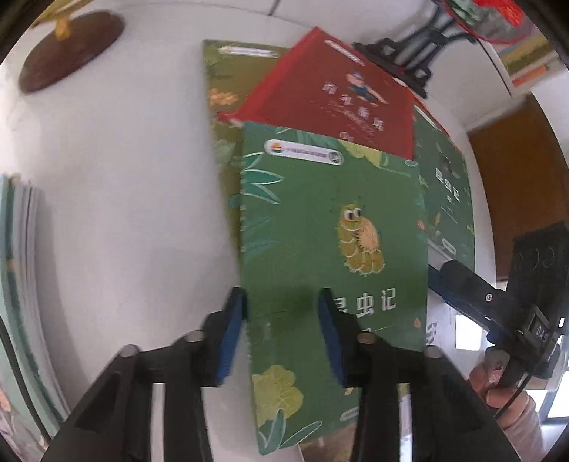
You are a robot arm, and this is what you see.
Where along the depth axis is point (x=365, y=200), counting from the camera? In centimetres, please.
15.7 cm, roughly.
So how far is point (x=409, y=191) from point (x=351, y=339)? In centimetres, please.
Around 15.4 cm.
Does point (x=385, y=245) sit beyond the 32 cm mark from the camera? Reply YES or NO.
NO.
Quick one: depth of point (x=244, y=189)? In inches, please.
The depth is 4.9 in.
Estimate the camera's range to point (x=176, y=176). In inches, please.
The depth is 5.0 in.
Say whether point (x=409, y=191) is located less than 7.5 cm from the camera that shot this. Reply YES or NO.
NO.
